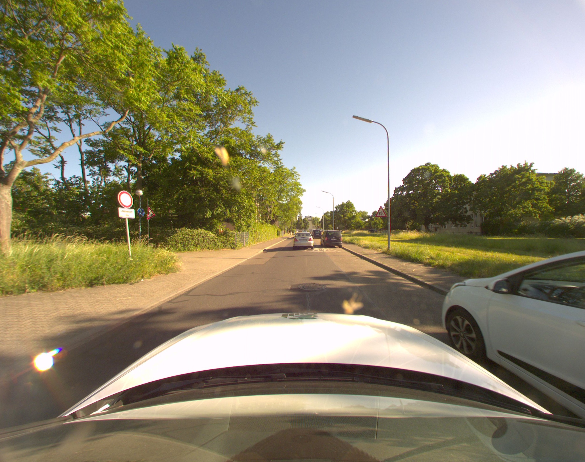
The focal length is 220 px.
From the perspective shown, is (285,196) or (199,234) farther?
(285,196)

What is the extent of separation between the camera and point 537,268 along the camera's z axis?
197 centimetres

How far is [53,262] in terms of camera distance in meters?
6.58

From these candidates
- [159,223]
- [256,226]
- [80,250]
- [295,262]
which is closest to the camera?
[80,250]

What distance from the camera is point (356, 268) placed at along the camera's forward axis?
9.18 meters

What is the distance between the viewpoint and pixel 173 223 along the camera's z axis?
16494 mm

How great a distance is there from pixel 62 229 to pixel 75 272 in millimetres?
11404

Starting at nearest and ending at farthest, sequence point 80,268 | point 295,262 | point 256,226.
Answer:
point 80,268 < point 295,262 < point 256,226

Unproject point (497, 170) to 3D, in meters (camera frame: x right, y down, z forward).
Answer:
(39.53, -11.41, 43.01)

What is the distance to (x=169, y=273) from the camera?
8.04 m

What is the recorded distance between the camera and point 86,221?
15157mm

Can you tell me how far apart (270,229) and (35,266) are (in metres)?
29.5

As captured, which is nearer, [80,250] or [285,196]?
[80,250]

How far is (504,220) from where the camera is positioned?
4282 centimetres

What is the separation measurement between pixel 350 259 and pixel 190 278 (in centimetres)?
816

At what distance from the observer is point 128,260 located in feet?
23.7

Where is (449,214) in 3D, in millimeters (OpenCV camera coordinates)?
(35707, -3489, 51313)

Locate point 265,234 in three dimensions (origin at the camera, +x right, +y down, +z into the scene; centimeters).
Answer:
(-437, 74, 3123)

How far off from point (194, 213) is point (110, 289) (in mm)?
10974

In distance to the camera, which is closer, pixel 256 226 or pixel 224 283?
pixel 224 283

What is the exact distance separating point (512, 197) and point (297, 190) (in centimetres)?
3873

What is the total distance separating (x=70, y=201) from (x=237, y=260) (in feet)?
50.5

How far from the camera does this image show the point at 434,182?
4956cm
